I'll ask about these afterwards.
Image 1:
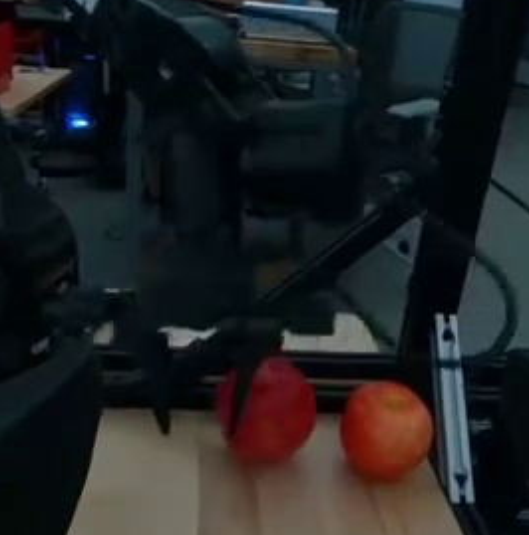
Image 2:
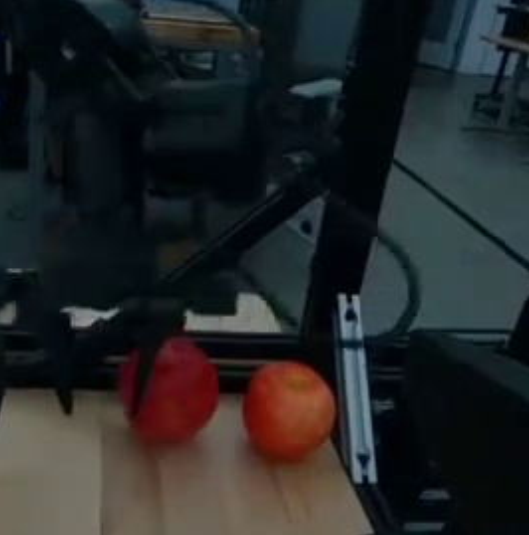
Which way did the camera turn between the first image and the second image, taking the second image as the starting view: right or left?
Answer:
left
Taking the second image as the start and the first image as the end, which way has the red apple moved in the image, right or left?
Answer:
right
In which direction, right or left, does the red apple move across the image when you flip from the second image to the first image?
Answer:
right
